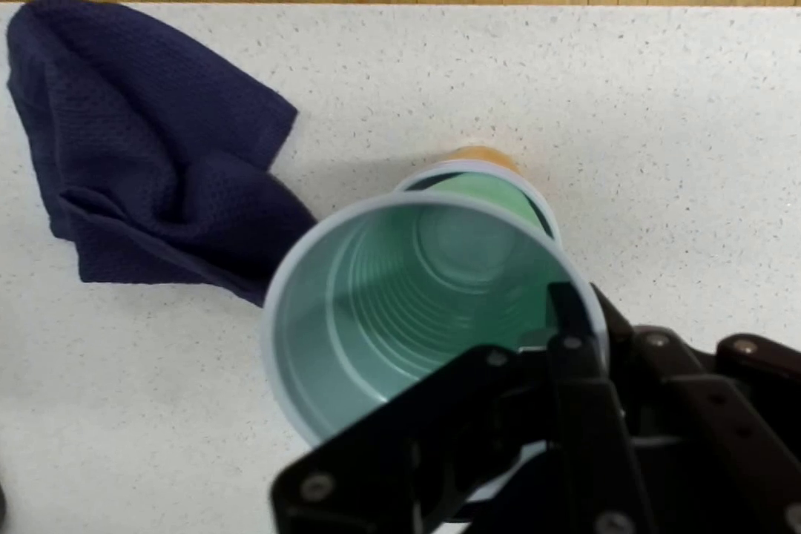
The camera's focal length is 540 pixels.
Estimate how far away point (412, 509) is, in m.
0.089
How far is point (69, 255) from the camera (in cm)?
42.5
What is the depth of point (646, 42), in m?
0.339
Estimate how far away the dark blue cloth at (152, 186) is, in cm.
36.8
